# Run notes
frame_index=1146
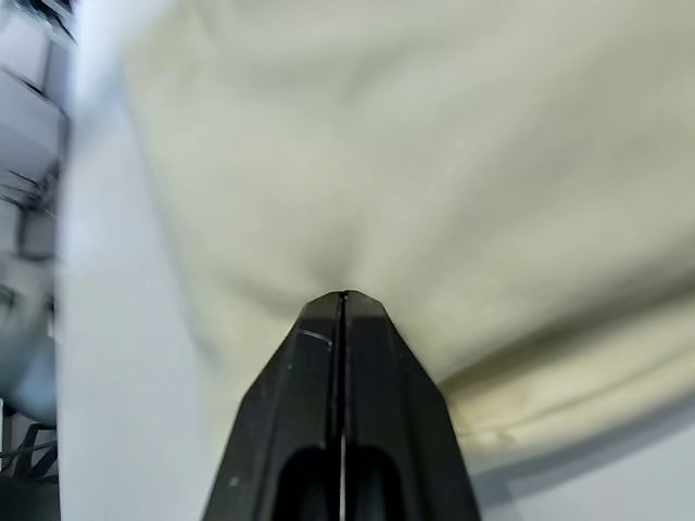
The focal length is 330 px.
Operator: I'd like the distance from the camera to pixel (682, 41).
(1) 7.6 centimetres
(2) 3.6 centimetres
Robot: (1)
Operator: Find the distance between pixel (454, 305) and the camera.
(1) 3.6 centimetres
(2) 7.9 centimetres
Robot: (2)
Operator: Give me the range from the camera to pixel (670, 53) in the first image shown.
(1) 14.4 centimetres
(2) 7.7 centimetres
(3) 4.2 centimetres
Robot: (2)
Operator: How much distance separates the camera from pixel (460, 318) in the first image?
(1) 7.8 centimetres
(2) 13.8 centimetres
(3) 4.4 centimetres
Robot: (1)
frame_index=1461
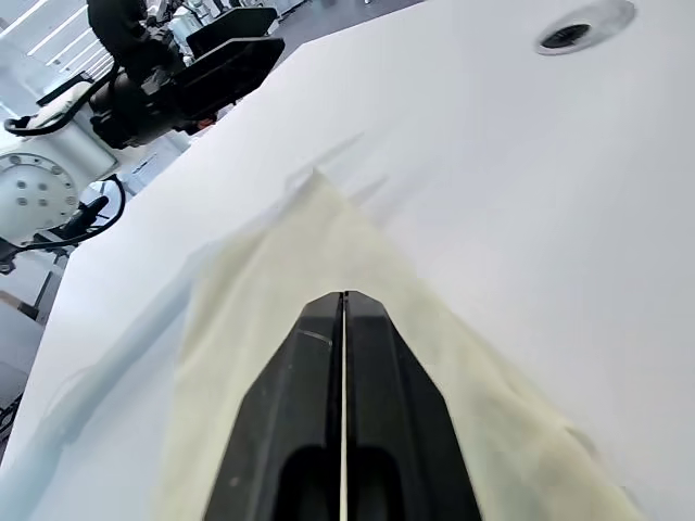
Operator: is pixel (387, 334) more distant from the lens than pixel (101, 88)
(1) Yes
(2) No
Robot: (2)
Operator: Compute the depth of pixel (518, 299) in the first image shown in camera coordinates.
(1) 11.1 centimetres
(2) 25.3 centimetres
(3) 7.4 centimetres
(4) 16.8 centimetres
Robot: (3)
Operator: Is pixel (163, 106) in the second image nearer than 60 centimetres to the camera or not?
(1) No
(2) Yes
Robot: (2)
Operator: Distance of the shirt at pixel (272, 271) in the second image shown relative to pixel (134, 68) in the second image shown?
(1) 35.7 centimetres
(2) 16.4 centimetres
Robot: (2)
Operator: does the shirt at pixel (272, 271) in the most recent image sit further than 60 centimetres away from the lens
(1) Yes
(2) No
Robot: (2)
